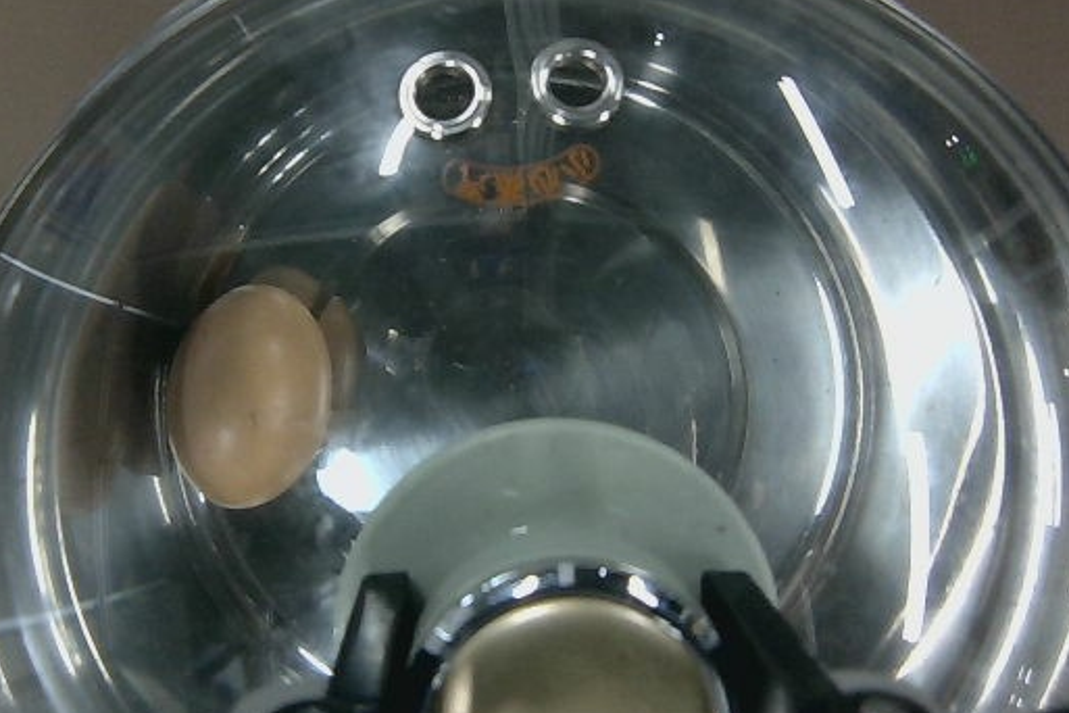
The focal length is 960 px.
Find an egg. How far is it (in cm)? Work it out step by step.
Position in the image: (249, 395)
Endpoints: (250, 284), (250, 507)
Size in the image = 507 - 284 = 223 px
Actual size ≈ 5.7 cm
Depth = focal length × actual size / size in the image = 960 × 5.7 / 223 = 24.5 cm
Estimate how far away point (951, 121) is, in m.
0.20
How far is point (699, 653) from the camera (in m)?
0.13
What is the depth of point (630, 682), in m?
0.13
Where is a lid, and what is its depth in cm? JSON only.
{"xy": [711, 255], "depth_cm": 27.0}
